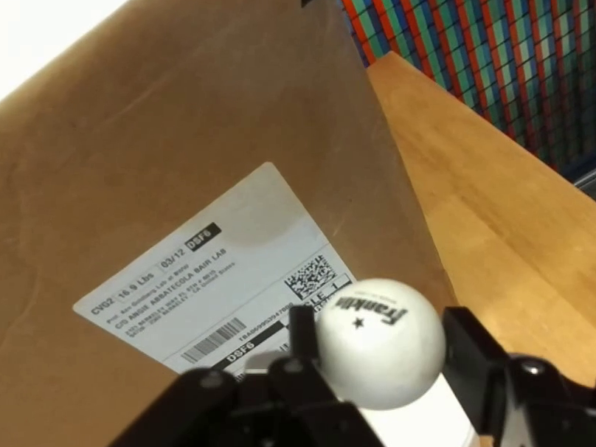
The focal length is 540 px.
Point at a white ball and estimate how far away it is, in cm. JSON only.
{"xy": [379, 330], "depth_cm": 15.2}
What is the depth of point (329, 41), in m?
0.186
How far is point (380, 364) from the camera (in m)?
0.151
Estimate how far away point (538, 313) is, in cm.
36.9
